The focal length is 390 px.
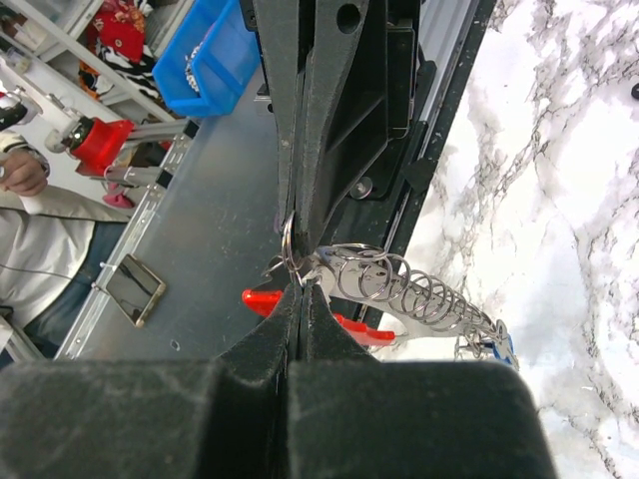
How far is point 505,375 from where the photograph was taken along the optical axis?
0.034 meters

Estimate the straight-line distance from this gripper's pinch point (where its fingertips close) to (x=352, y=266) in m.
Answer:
0.022

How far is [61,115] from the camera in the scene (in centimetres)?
87.4

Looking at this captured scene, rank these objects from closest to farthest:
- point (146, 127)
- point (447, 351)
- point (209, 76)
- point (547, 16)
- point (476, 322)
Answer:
point (476, 322) → point (447, 351) → point (547, 16) → point (209, 76) → point (146, 127)

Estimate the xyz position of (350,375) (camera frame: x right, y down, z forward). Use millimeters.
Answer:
(2, 11, 34)

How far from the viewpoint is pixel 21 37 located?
1761 mm

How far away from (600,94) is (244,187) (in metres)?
0.458

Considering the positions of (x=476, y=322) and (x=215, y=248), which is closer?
(x=476, y=322)

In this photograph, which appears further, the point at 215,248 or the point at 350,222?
the point at 215,248

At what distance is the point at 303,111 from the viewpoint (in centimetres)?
13.8

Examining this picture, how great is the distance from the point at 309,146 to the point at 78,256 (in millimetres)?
984

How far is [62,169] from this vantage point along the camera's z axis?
1.758 m

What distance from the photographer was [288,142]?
0.138 meters

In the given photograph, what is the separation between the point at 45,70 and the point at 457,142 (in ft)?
7.205

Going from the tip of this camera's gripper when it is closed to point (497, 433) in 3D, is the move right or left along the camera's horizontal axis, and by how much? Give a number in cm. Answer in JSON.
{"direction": "right", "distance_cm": 2.0}

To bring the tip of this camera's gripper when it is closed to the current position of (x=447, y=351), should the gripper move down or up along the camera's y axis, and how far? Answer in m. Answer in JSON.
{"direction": "down", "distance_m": 0.075}

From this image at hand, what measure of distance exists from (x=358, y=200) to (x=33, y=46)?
2098 mm

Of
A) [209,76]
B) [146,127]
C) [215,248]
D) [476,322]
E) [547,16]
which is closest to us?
[476,322]

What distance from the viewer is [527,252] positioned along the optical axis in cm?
33.2

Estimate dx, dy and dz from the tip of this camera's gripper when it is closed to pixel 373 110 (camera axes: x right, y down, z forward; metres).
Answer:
(0.029, -0.077, 0.022)

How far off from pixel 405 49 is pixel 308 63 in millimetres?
48

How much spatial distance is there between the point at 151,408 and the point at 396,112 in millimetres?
170

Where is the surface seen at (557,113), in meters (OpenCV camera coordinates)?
(0.225, -0.123, 0.371)

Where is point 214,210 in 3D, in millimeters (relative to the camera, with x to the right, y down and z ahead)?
(-174, -51, 631)

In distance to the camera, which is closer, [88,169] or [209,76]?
[209,76]

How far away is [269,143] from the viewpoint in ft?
2.041

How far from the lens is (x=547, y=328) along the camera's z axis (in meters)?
0.299
